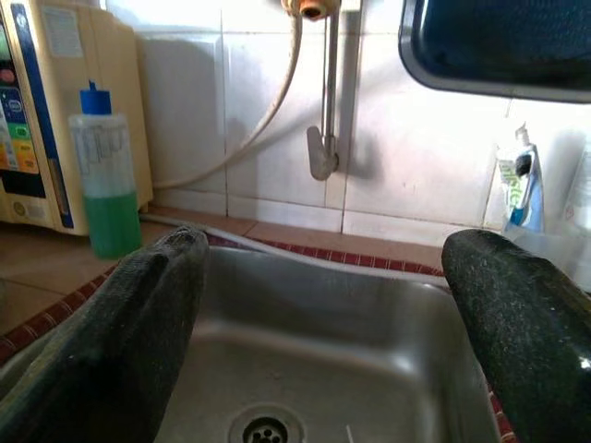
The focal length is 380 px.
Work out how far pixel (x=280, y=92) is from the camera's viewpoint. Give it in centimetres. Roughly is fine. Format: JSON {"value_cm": 46}
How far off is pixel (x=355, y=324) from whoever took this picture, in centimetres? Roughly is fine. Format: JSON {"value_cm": 51}
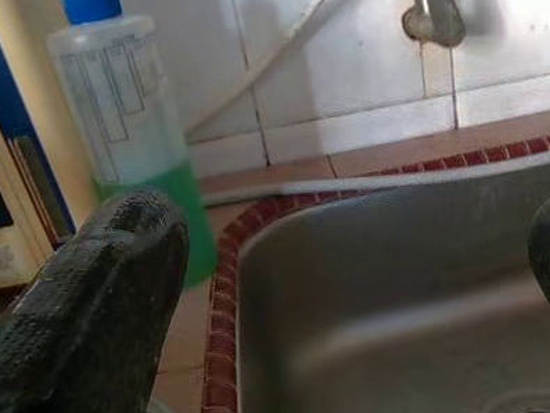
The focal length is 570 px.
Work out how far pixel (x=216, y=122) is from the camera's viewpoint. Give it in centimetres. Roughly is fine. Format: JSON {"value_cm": 52}
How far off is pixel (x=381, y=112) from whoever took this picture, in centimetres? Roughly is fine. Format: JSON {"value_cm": 52}
